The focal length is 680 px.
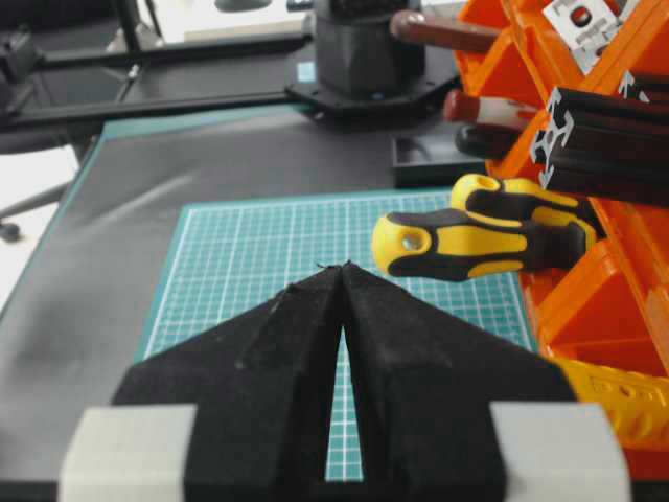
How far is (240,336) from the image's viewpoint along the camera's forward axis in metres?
0.094

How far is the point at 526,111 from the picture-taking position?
1.242 feet

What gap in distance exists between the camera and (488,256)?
277mm

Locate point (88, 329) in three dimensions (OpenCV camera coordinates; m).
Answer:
(-0.184, 0.053, 0.515)

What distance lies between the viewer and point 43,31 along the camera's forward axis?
5.775 feet

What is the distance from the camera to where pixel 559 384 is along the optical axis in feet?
0.245

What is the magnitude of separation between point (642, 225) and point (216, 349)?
12.5cm

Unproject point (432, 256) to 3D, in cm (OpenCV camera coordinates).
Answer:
(4.1, -0.1, 27.5)

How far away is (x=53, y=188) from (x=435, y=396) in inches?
72.84

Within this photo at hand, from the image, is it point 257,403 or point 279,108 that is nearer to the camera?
point 257,403

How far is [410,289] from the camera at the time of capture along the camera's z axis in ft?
1.687

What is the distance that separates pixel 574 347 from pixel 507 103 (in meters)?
0.168

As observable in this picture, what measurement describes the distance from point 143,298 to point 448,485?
499 millimetres

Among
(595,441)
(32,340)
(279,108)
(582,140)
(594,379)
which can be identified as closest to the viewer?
(595,441)

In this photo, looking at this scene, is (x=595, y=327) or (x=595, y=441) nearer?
(x=595, y=441)

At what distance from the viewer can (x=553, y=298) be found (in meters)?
0.270

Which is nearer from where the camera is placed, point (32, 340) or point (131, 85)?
point (32, 340)

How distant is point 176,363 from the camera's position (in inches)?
3.18

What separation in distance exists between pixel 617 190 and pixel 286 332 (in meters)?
0.107

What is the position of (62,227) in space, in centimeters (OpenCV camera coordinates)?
(-24.3, -3.0, 61.6)

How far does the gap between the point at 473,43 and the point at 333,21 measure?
267 millimetres

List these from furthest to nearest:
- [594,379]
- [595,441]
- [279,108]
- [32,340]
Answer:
[279,108]
[32,340]
[594,379]
[595,441]

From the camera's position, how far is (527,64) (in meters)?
0.274
